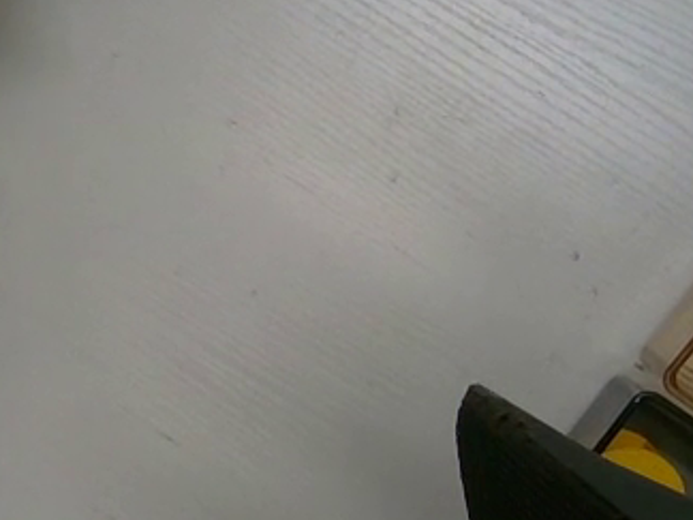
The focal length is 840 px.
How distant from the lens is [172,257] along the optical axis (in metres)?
0.386

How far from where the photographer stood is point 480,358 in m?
0.367

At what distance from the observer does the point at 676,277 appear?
355 millimetres

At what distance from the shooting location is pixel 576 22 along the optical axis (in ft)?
1.177

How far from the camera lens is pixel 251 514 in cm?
38.4

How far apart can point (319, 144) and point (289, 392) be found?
112 millimetres

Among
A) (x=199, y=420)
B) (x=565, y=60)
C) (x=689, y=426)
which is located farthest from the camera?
(x=199, y=420)

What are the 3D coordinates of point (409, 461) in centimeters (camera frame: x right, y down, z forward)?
(2.7, 8.9, 37.2)

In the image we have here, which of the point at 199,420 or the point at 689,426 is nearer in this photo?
the point at 689,426

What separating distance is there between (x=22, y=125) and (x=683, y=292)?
0.306m

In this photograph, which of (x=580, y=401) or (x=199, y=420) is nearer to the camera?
(x=580, y=401)

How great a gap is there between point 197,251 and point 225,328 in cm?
3.8

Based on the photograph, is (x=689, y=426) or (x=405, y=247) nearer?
(x=689, y=426)

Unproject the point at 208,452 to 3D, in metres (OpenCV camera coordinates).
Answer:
(-0.065, 0.091, 0.386)

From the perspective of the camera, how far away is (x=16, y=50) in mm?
396

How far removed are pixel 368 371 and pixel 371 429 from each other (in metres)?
0.026

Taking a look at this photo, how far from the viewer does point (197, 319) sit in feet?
1.264

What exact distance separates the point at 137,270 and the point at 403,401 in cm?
13.7

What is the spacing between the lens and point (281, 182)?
37.8 centimetres

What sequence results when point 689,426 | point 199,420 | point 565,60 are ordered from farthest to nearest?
point 199,420 → point 565,60 → point 689,426

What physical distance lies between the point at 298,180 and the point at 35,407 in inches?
6.79

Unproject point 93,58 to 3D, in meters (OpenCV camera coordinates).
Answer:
(-0.120, -0.095, 0.390)

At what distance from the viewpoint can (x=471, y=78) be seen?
1.198ft
